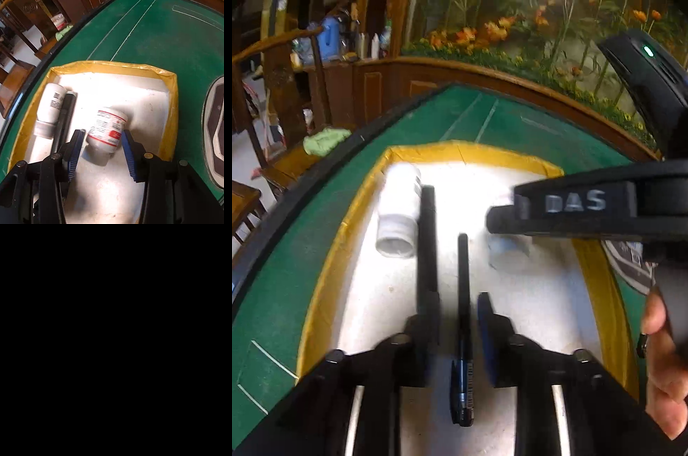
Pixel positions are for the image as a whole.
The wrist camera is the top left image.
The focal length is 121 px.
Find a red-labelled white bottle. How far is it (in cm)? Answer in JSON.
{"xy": [107, 128], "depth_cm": 10.7}
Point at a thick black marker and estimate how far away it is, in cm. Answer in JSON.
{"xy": [66, 114], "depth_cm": 16.2}
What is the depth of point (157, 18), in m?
0.214
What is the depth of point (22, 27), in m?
2.374
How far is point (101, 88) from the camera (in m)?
0.169
